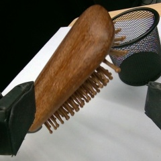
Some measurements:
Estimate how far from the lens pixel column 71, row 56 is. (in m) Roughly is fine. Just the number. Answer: 0.10
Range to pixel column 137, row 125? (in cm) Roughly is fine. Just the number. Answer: 22
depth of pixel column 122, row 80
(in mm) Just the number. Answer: 279
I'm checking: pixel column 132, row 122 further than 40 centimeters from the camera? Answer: No
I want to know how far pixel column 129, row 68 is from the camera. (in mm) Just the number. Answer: 234
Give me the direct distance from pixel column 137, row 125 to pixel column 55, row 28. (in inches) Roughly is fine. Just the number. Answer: 58
